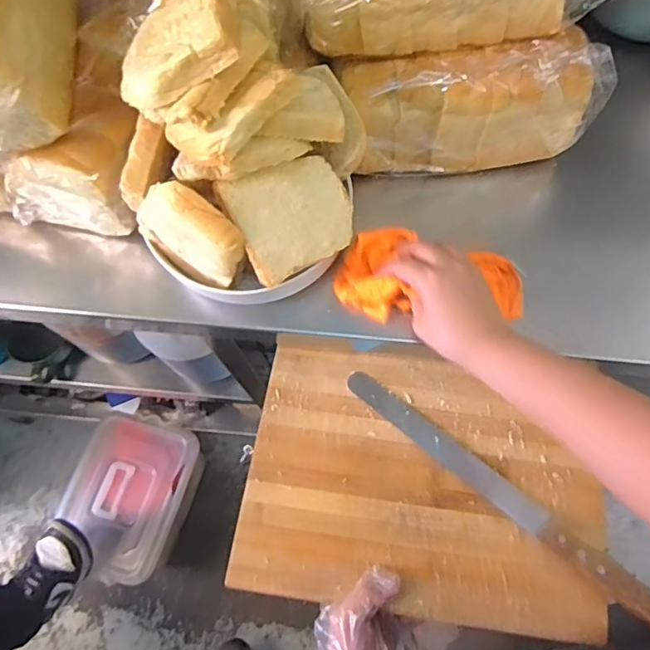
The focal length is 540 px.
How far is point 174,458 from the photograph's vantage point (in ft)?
3.916

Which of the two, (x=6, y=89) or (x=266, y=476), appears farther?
(x=266, y=476)

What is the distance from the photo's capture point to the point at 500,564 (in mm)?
500

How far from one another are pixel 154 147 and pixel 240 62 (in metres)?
0.111

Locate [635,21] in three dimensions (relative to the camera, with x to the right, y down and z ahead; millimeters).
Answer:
(359, -349, 599)

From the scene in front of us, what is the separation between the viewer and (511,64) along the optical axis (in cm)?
46.8

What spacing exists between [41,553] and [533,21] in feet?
3.782

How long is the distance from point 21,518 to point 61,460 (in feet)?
0.510

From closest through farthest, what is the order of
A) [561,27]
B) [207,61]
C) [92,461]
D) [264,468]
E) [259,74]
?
[207,61] < [259,74] < [561,27] < [264,468] < [92,461]

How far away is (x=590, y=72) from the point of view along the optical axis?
1.556 ft

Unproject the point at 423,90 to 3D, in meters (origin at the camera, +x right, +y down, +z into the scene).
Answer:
(0.090, -0.211, 0.483)

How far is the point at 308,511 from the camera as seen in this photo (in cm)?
53.0

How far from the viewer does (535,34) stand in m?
0.467

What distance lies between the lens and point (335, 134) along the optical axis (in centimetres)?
44.2

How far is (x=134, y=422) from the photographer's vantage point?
4.024ft

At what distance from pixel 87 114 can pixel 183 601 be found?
44.74 inches

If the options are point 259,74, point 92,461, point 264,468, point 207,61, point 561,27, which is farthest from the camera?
point 92,461

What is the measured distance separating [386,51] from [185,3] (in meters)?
0.171

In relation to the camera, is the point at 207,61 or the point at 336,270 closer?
the point at 207,61

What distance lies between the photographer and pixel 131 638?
1222 mm

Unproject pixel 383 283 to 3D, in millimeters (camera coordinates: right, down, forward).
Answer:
(54, -38, 490)

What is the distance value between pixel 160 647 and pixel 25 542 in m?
0.418

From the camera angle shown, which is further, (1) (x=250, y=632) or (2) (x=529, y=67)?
(1) (x=250, y=632)
